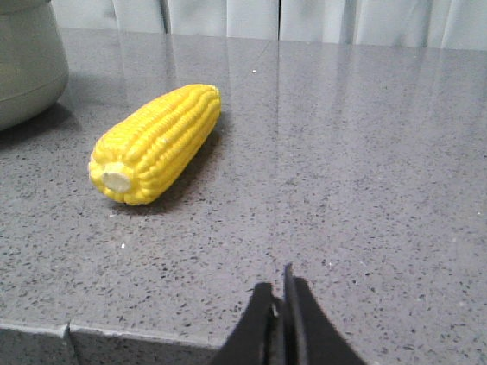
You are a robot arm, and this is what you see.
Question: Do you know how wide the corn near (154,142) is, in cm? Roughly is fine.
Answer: 5

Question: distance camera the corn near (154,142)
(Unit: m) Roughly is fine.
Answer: 0.26

